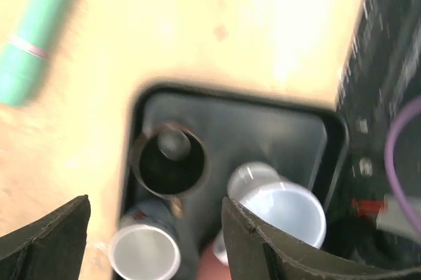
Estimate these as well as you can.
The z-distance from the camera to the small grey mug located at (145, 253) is 0.306 m.
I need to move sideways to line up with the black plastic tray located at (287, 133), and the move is 0.144 m to the right.
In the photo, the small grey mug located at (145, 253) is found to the left of the gripper.
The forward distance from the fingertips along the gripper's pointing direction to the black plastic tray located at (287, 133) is 0.167 m.
